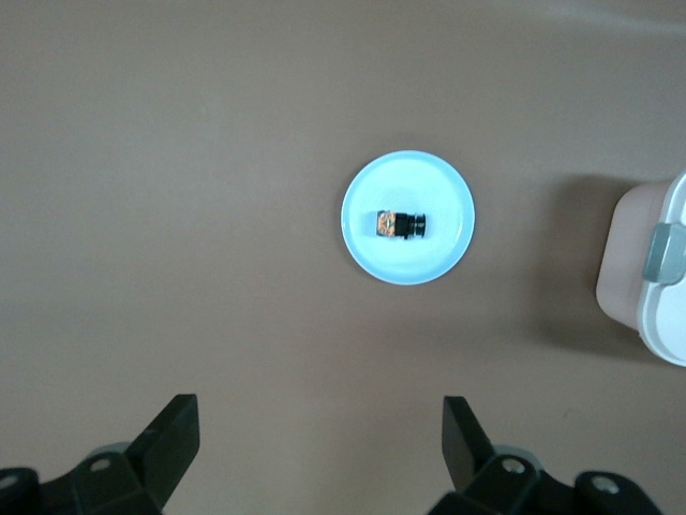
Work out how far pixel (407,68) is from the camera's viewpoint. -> Estimated at 22.8 inches.
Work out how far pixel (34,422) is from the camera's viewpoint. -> Its depth is about 25.2 inches.
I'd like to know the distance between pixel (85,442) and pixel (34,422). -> Close to 3.3 inches.
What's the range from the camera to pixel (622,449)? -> It's about 24.8 inches away.
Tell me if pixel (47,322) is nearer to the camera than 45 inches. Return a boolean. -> true
